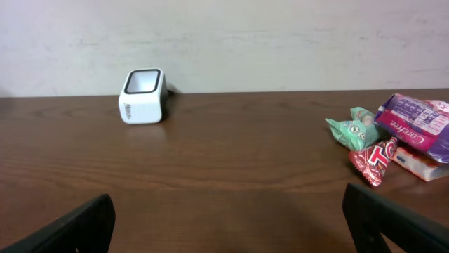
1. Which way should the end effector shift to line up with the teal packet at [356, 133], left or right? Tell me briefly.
Right, judging by the image.
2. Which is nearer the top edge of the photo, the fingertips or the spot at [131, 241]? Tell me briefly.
The fingertips are closer to the top edge than the spot at [131, 241].
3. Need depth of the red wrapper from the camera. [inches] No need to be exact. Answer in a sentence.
The depth is 12 inches.
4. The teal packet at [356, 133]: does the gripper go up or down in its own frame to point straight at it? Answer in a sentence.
It's down.
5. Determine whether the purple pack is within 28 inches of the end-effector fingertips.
yep
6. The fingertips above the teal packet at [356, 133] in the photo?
Nope.
